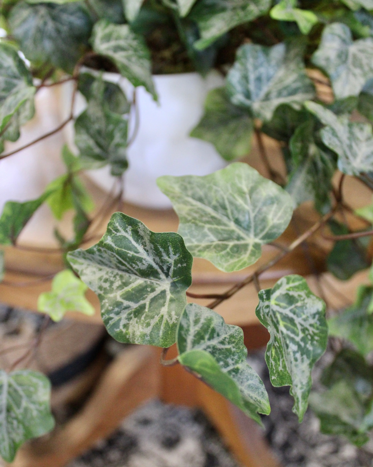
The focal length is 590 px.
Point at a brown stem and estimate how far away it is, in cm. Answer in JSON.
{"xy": [272, 261], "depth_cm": 31.0}
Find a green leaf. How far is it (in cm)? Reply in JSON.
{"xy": [293, 336], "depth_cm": 27.2}
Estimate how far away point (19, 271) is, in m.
0.43
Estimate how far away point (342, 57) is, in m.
0.34
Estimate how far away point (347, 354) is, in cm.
41.6
